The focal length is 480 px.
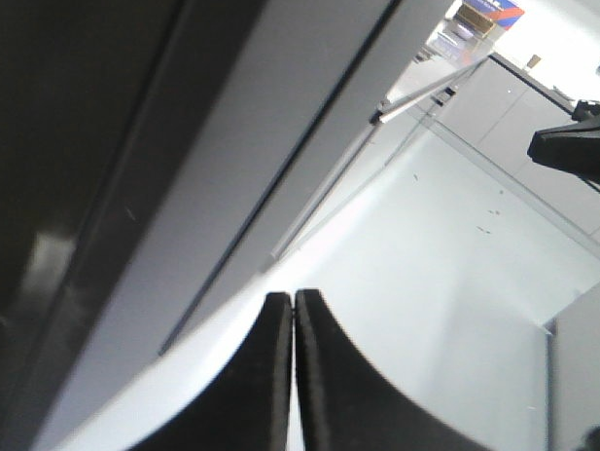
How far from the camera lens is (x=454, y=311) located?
207.6 cm

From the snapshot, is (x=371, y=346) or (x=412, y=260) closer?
(x=371, y=346)

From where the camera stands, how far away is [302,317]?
101 millimetres

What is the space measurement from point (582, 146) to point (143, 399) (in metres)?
1.052

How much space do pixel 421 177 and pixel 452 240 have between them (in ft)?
1.675

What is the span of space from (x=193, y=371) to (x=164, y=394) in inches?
3.98

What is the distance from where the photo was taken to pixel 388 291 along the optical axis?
193.9 cm

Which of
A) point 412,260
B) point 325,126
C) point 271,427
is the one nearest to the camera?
point 271,427

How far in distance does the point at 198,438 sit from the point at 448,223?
267.9 centimetres

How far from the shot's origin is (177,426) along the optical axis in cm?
6.7

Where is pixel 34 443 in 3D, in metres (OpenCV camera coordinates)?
(-0.471, 0.386, 0.865)

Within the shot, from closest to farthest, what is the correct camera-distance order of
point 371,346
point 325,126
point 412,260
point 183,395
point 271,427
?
point 271,427, point 325,126, point 183,395, point 371,346, point 412,260

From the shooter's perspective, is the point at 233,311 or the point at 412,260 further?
the point at 412,260

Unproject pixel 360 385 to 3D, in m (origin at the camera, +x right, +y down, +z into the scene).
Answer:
(0.009, 0.025, 0.077)

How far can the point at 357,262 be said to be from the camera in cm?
196.4

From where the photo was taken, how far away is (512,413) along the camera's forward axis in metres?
1.812

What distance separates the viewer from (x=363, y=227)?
2.166 m

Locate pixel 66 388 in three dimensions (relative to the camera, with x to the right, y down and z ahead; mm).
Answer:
(-368, 256, 768)

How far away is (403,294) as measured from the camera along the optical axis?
6.496 ft

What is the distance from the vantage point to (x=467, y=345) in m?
1.965

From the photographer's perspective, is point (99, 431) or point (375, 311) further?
point (375, 311)

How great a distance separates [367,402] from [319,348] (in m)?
0.018

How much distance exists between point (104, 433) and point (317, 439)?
3.681ft
